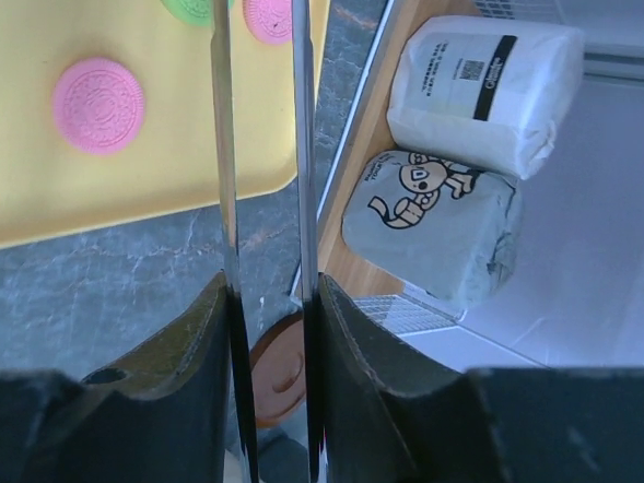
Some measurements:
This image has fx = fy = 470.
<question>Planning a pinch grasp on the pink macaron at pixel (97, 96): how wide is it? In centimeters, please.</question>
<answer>From the image, the width of the pink macaron at pixel (97, 96) is estimated at 4.2 cm.</answer>
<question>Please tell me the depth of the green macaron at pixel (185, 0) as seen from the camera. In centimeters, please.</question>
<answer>The distance between the lens and the green macaron at pixel (185, 0) is 23.3 cm.</answer>
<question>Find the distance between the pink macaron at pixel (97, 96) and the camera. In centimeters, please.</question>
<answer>In camera coordinates, the pink macaron at pixel (97, 96) has a depth of 21.6 cm.</answer>
